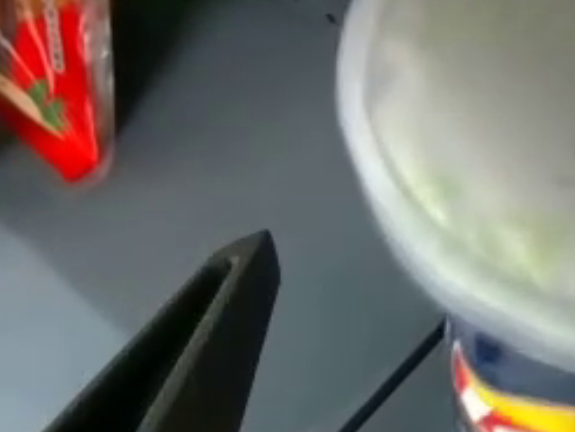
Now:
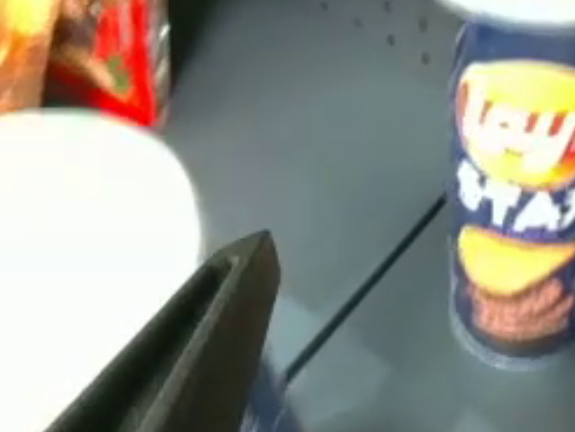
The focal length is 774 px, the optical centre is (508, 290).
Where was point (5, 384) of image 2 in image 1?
out of view
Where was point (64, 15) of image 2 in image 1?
out of view
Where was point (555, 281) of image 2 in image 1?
out of view
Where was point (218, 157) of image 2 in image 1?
[176, 218]
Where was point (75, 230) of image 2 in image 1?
out of view
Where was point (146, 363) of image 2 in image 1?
on the gripper
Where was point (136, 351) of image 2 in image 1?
on the gripper
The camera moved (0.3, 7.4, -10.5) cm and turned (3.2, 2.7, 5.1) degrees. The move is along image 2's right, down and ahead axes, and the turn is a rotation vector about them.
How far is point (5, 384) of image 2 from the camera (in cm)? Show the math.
Match in image 1: out of view, so can't triangulate
Depth by eye: about 12.7 cm
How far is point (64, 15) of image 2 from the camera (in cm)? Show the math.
Match in image 1: out of view, so can't triangulate
Depth by eye: about 37.5 cm
